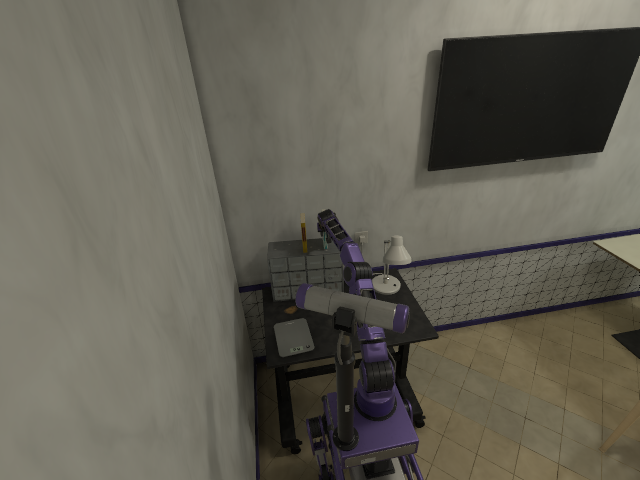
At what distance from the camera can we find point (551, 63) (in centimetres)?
174.4

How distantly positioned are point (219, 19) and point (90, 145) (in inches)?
47.93

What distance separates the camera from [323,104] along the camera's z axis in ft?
5.633

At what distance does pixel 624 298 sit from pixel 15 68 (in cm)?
392.1

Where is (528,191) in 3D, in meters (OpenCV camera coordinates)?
(1.321, -0.307, 2.209)

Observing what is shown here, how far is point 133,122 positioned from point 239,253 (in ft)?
4.491

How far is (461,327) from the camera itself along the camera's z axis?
108.15 inches

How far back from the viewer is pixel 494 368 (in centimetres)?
241.5

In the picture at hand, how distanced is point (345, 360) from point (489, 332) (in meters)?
2.171

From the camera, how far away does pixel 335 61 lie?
1.629 metres

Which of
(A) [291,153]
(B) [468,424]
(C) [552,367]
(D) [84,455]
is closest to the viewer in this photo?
(D) [84,455]

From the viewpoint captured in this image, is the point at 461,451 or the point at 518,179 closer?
the point at 461,451

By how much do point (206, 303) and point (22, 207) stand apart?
2.876 ft

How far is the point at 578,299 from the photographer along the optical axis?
2.855m

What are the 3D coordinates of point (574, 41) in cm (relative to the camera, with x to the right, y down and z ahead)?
(124.8, -97.3, 170.9)

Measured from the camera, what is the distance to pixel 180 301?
0.902 m

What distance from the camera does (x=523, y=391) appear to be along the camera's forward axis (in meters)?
2.258

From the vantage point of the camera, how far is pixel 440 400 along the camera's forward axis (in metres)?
2.230

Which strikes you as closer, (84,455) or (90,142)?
(84,455)

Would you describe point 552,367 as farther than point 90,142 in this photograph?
Yes

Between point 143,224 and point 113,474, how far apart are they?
43.2 cm

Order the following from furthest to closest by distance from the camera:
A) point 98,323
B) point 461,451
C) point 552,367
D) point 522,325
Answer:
point 522,325 > point 552,367 > point 461,451 > point 98,323

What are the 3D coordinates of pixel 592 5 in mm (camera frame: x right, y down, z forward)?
(1334, -1148, 1707)
